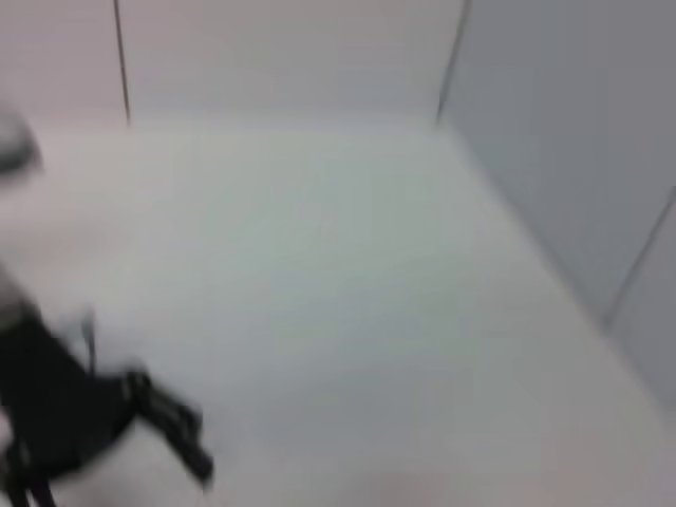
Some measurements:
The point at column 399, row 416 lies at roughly 484 mm from the camera.
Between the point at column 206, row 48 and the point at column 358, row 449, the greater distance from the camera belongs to the point at column 206, row 48.
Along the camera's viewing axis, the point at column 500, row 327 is 568 mm out.
